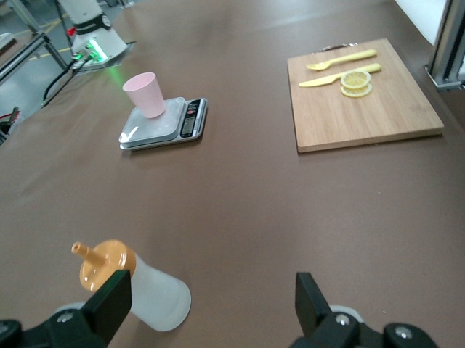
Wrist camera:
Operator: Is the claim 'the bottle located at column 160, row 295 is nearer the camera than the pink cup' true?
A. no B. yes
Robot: B.
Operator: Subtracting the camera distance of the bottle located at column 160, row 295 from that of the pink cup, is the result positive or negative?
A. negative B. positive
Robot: B.
